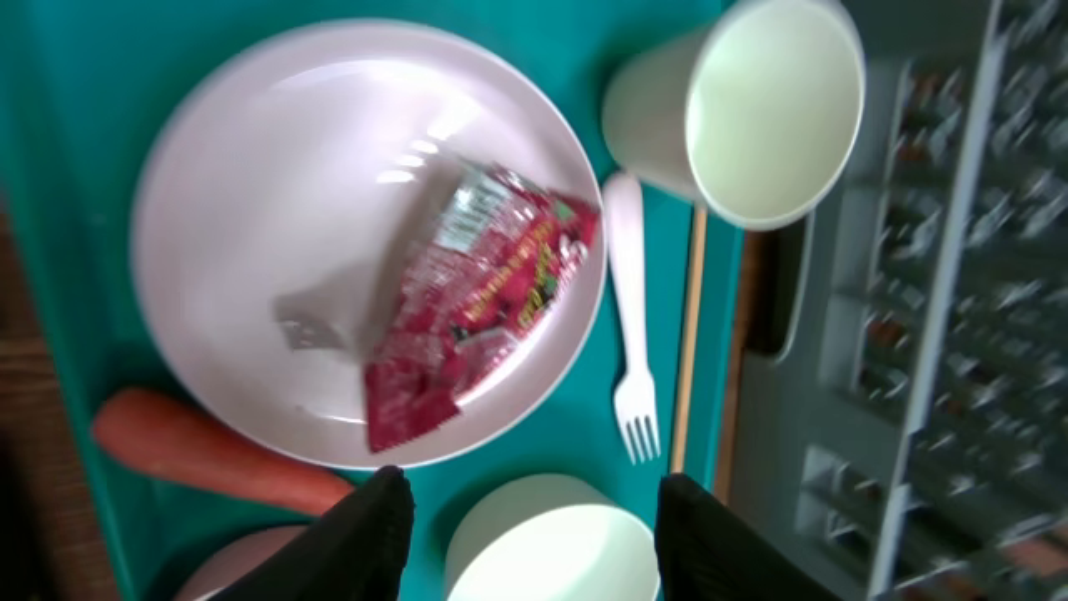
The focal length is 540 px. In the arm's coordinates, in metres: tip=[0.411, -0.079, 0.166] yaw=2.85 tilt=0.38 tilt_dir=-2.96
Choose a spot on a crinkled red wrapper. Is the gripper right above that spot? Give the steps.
Crinkled red wrapper: pixel (491, 272)
Where the gripper would land: (419, 293)
Offset right in the image ≈ 0.028 m
Offset up in the image ≈ 0.008 m
Image right, in the arm's axes = (cos(yaw), sin(yaw)) = (cos(2.85), sin(2.85)) = (-0.958, 0.287)
Image up, in the arm's axes = (-sin(yaw), cos(yaw)) = (-0.287, -0.958)
Move = offset right * image right + offset up * image up = 0.028 * (-0.958, 0.287) + 0.008 * (-0.287, -0.958) = (-0.029, 0.000) m
New position = tip + move = (0.411, -0.079) + (-0.029, 0.000) = (0.382, -0.079) m
Length of the move = sqrt((-0.029)^2 + 0.000^2) = 0.029 m
Lined up (within 0.02 m)? 0.029 >= 0.02, so no
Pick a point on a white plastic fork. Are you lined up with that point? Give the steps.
White plastic fork: pixel (636, 391)
Where the gripper would land: (419, 293)
Offset right in the image ≈ 0.118 m
Offset up in the image ≈ -0.072 m
Image right, in the arm's axes = (cos(yaw), sin(yaw)) = (cos(2.85), sin(2.85)) = (-0.958, 0.287)
Image up, in the arm's axes = (-sin(yaw), cos(yaw)) = (-0.287, -0.958)
Move = offset right * image right + offset up * image up = 0.118 * (-0.958, 0.287) + (-0.072) * (-0.287, -0.958) = (-0.092, 0.103) m
New position = tip + move = (0.411, -0.079) + (-0.092, 0.103) = (0.319, 0.024) m
Length of the move = sqrt((-0.092)^2 + 0.103^2) = 0.138 m
Lined up (within 0.02 m)? 0.138 >= 0.02, so no
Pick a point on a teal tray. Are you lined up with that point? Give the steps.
Teal tray: pixel (105, 59)
Where the gripper would land: (419, 293)
Offset right in the image ≈ -0.102 m
Offset up in the image ≈ 0.086 m
Image right, in the arm's axes = (cos(yaw), sin(yaw)) = (cos(2.85), sin(2.85)) = (-0.958, 0.287)
Image up, in the arm's axes = (-sin(yaw), cos(yaw)) = (-0.287, -0.958)
Move = offset right * image right + offset up * image up = -0.102 * (-0.958, 0.287) + 0.086 * (-0.287, -0.958) = (0.073, -0.112) m
New position = tip + move = (0.411, -0.079) + (0.073, -0.112) = (0.484, -0.191) m
Length of the move = sqrt(0.073^2 + (-0.112)^2) = 0.134 m
Lined up (within 0.02 m)? 0.134 >= 0.02, so no
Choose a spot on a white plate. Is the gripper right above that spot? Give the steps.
White plate: pixel (297, 161)
Where the gripper would land: (419, 293)
Offset right in the image ≈ -0.042 m
Offset up in the image ≈ 0.051 m
Image right, in the arm's axes = (cos(yaw), sin(yaw)) = (cos(2.85), sin(2.85)) = (-0.958, 0.287)
Image up, in the arm's axes = (-sin(yaw), cos(yaw)) = (-0.287, -0.958)
Move = offset right * image right + offset up * image up = -0.042 * (-0.958, 0.287) + 0.051 * (-0.287, -0.958) = (0.026, -0.061) m
New position = tip + move = (0.411, -0.079) + (0.026, -0.061) = (0.437, -0.140) m
Length of the move = sqrt(0.026^2 + (-0.061)^2) = 0.066 m
Lined up (within 0.02 m)? 0.066 >= 0.02, so no
